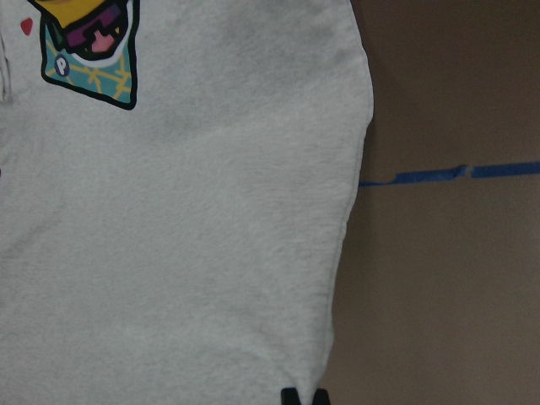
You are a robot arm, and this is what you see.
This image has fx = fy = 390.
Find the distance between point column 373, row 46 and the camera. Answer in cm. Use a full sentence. From where the picture was taken, point column 373, row 46 is about 31.0 centimeters away.
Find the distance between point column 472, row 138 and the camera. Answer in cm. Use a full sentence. From where the picture was taken, point column 472, row 138 is about 31.0 centimeters away.
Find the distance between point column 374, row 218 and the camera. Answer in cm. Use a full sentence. From where the picture was taken, point column 374, row 218 is about 37.2 centimeters away.
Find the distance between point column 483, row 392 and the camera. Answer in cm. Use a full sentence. From where the picture was taken, point column 483, row 392 is about 40.7 centimeters away.
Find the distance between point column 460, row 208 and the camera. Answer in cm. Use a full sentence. From where the picture was taken, point column 460, row 208 is about 33.6 centimeters away.
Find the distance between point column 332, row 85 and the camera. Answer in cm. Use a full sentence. From where the picture was taken, point column 332, row 85 is about 33.3 centimeters away.
